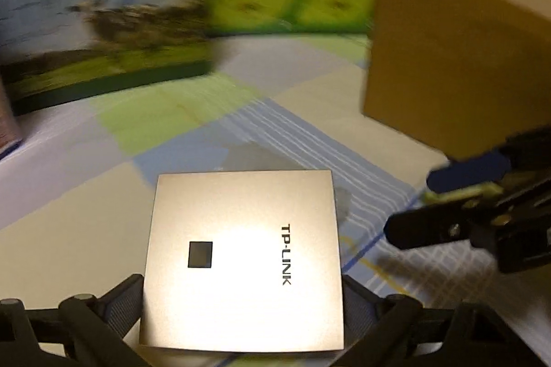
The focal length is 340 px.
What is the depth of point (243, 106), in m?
0.307
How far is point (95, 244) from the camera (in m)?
0.197
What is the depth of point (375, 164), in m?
0.242
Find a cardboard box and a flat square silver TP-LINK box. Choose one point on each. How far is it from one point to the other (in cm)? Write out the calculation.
Cardboard box: pixel (473, 59), depth ≈ 18.6 cm
Flat square silver TP-LINK box: pixel (242, 258), depth ≈ 13.9 cm
Gap across the image ≈ 20.6 cm
Depth gap = 18.6 - 13.9 = 4.7 cm
Total distance = √(gap across the image² + depth gap²) = √(20.6² + 4.7²) = 21.1 cm
